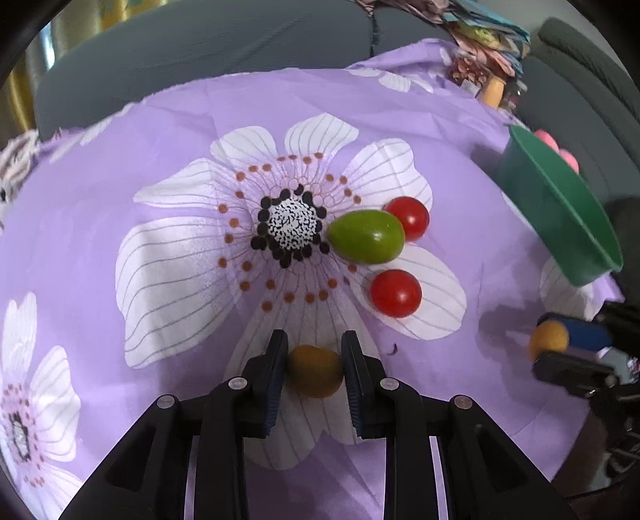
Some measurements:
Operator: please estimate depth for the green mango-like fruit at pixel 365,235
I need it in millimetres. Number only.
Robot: 135
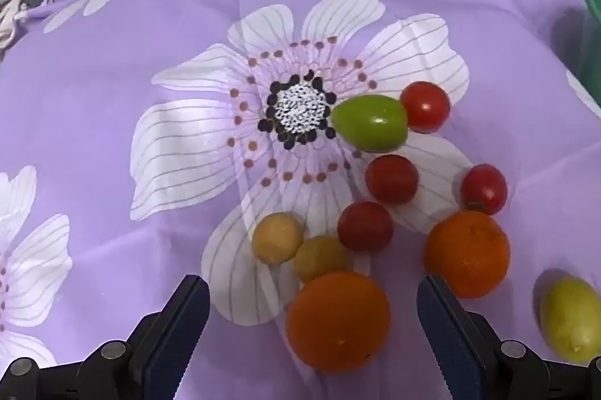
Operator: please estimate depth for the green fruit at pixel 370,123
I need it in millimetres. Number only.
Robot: 193
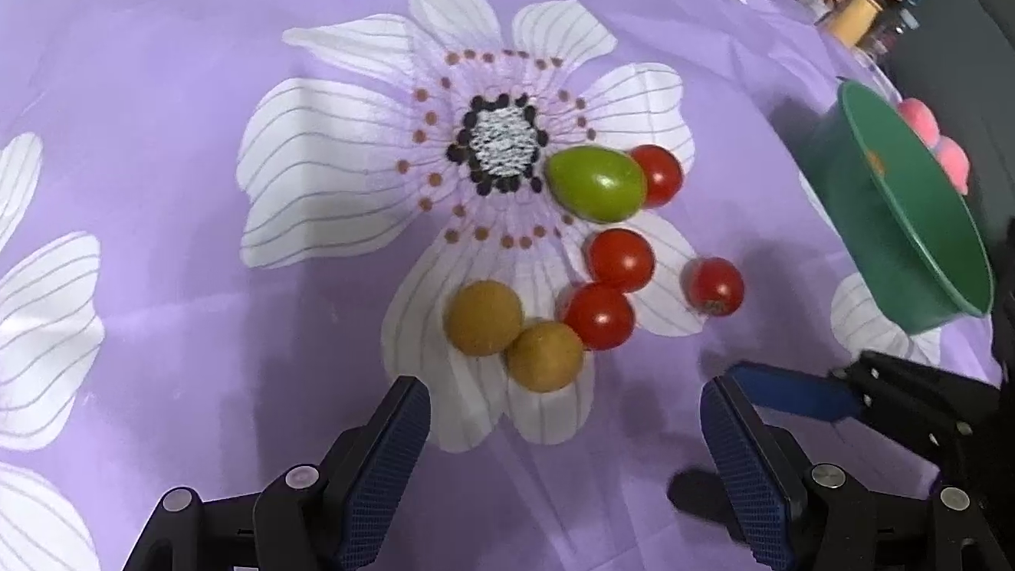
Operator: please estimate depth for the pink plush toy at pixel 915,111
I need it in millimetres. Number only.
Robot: 547
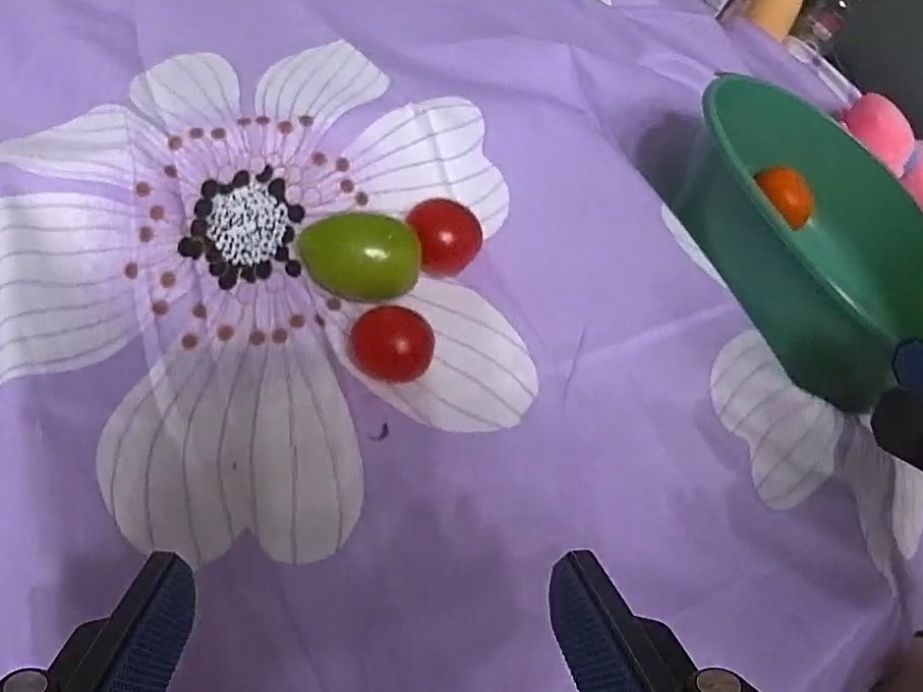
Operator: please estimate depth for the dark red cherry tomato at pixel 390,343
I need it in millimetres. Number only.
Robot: 211
